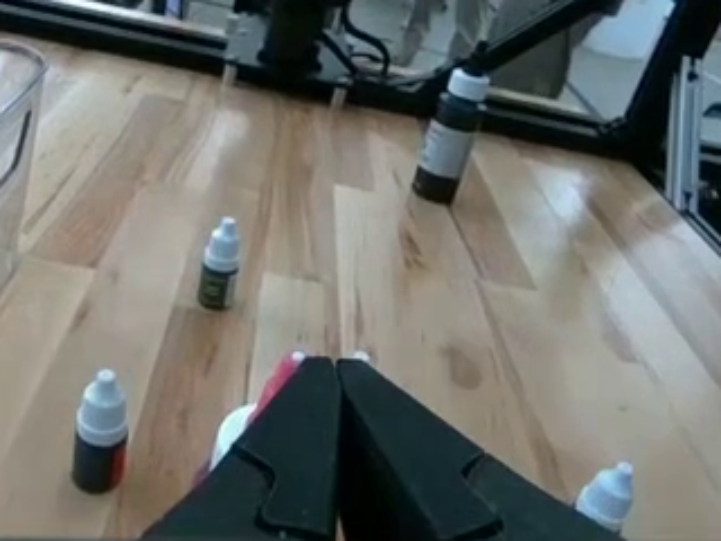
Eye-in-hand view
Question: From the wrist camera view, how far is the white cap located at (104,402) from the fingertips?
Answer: 15.8 cm.

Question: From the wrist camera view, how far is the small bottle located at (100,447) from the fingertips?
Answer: 16.6 cm.

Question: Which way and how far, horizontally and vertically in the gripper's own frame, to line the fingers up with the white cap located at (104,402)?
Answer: Left 7.0 cm, down 7.2 cm.

